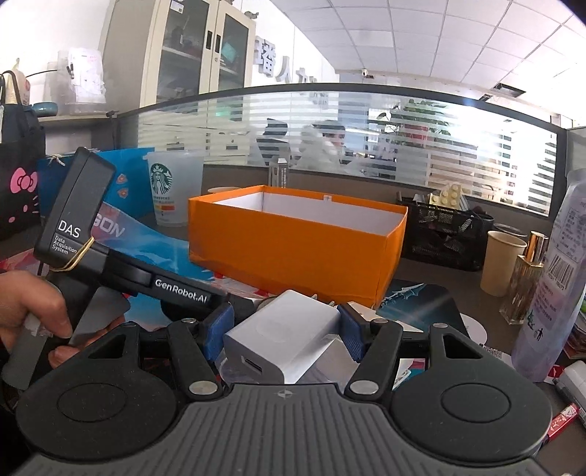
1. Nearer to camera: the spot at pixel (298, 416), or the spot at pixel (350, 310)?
the spot at pixel (298, 416)
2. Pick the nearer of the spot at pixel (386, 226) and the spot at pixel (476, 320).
the spot at pixel (476, 320)
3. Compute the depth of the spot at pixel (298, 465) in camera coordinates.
about 1.4 in
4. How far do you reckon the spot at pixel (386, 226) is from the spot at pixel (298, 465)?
about 17.2 in
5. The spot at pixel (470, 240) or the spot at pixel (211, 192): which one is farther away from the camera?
the spot at pixel (211, 192)
